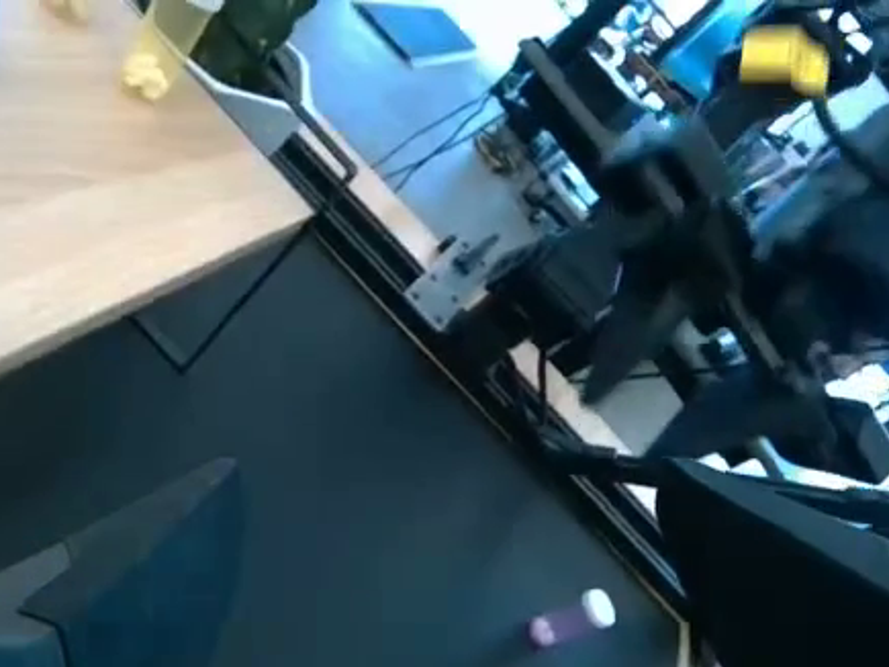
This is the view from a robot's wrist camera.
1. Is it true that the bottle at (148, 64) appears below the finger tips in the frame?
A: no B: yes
A
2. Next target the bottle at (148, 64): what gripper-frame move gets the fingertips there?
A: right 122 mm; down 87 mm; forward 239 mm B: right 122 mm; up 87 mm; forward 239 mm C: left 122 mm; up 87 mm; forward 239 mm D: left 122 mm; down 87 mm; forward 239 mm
C
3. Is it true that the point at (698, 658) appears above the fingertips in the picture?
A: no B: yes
A
